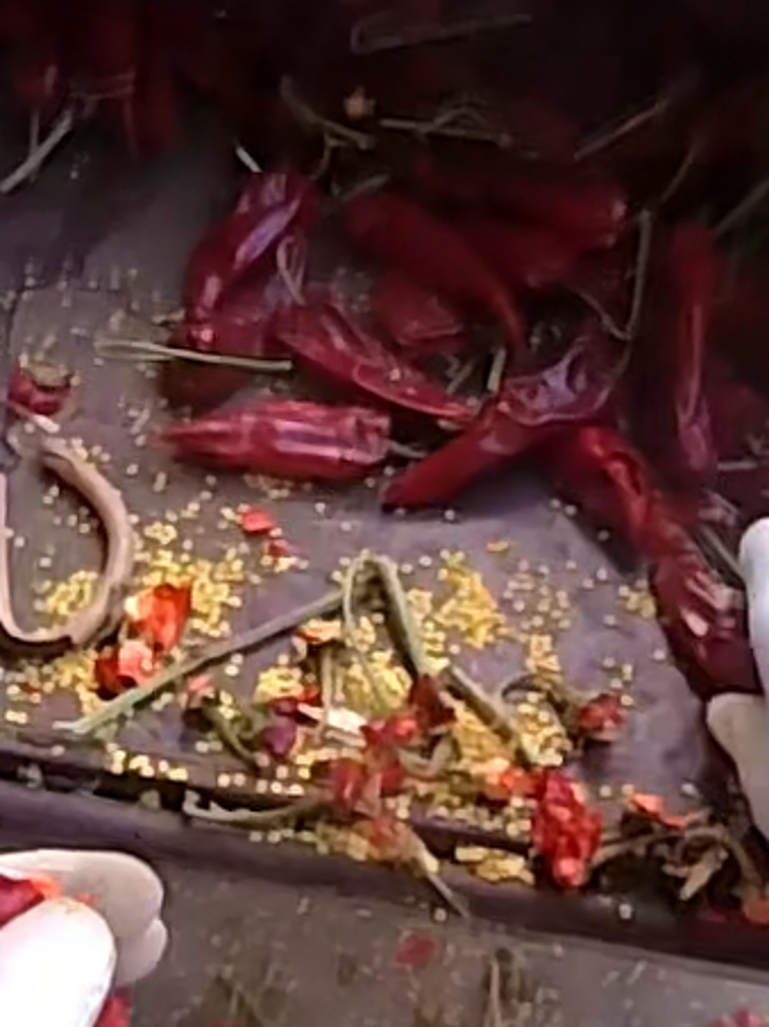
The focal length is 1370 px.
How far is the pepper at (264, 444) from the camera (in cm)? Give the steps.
Edges: (171, 425), (392, 452)
Actual size ~ 8.3 cm
Size in pixels = sqrt((392 - 171)**2 + (452 - 425)**2) = 223 px
Distance = focal length * actual size / size in pixels = 1370 * 8.3 / 223 = 51.0 cm
